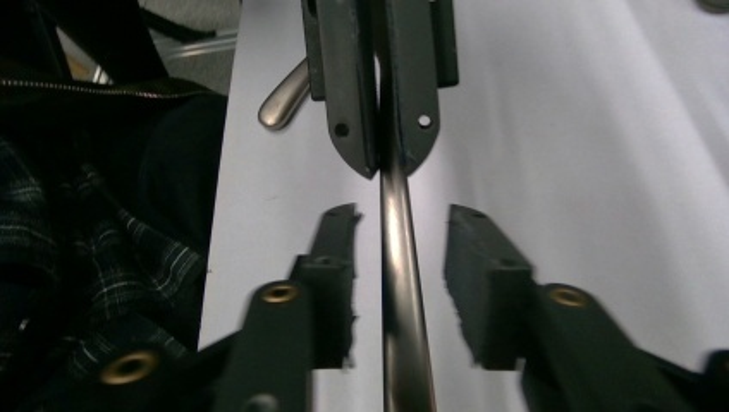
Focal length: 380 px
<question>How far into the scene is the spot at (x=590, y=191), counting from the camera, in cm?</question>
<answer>16.5 cm</answer>
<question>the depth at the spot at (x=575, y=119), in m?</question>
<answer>0.181 m</answer>
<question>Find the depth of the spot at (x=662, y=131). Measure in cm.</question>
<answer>17.2 cm</answer>
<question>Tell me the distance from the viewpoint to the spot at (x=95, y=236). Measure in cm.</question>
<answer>26.1 cm</answer>
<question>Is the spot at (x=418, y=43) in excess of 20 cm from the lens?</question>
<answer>nope</answer>
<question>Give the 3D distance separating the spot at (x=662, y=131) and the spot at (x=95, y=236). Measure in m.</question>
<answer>0.344 m</answer>
